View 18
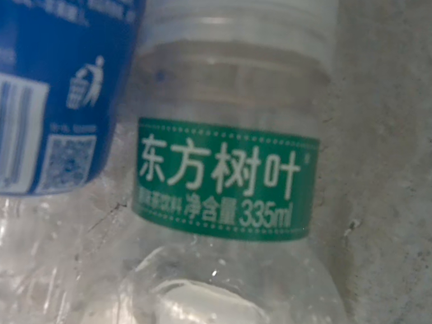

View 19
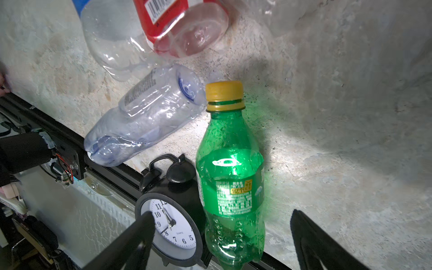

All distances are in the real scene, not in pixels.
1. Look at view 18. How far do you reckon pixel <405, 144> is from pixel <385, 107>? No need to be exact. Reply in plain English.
The distance is about 0.01 m.
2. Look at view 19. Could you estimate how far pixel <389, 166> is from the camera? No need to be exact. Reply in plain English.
It's about 0.12 m away.
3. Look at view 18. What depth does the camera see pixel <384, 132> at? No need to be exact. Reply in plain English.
Depth: 0.10 m.
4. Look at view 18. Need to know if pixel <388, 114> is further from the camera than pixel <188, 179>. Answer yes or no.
Yes.
